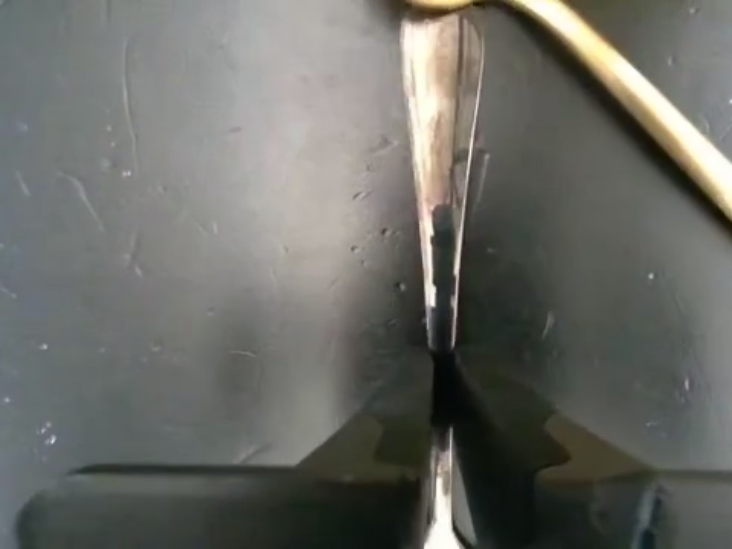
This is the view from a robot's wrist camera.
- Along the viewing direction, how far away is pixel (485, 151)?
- It's roughly 9.6 centimeters from the lens.
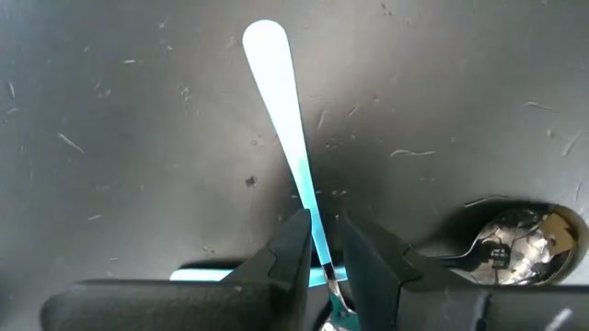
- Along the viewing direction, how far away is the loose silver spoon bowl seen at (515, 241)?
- It's roughly 11.9 centimeters from the lens.
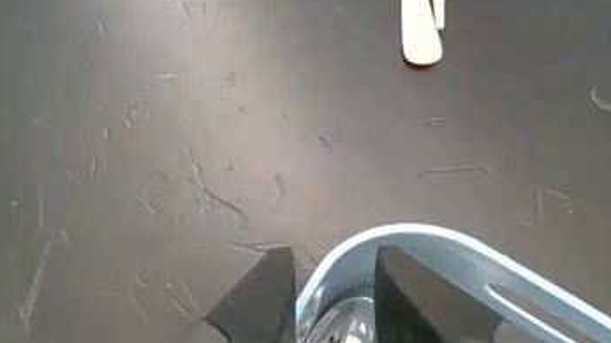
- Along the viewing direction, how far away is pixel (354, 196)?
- It's roughly 25.4 centimeters from the lens.
